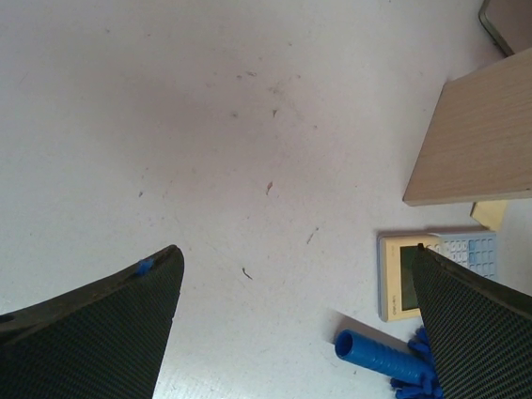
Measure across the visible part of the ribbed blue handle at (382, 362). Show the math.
Actual size ≈ 2.2 cm
Edge pixels: (379, 372), (389, 348)
Size in the image = √((389 - 379)² + (372 - 348)²) = 26 px
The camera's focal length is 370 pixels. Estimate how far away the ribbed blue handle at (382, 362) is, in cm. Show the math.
Distance = focal length · actual size / size in the image = 370 · 2.2 / 26 = 31.3 cm
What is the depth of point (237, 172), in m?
0.289
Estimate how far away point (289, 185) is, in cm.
30.9
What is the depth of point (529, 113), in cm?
29.0
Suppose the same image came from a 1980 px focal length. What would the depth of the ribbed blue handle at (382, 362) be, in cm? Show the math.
Distance = focal length · actual size / size in the image = 1980 · 2.2 / 26 = 167.5 cm
